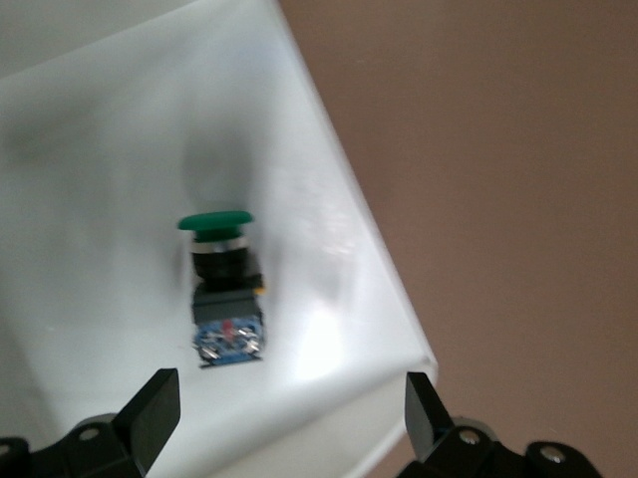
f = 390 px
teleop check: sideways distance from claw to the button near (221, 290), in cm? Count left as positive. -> +4.1
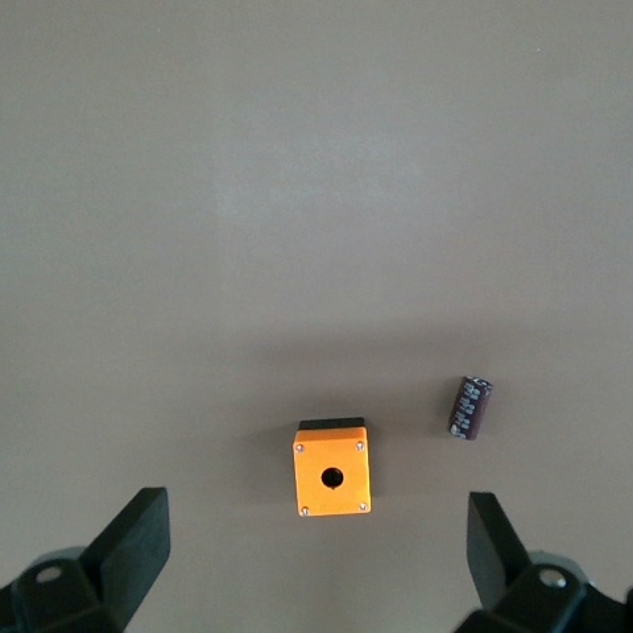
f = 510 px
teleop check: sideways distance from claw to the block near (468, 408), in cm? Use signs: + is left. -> -13.1
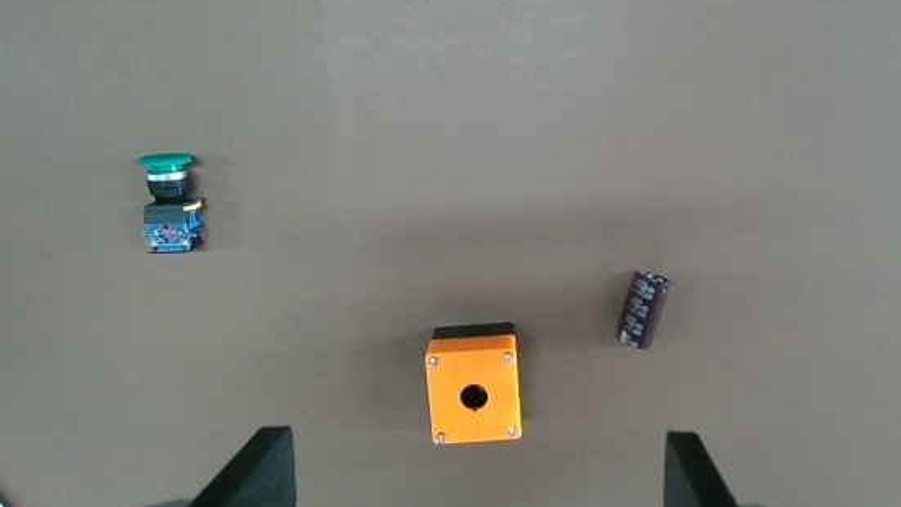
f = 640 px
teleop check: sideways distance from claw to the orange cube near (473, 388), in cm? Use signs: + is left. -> +3.1
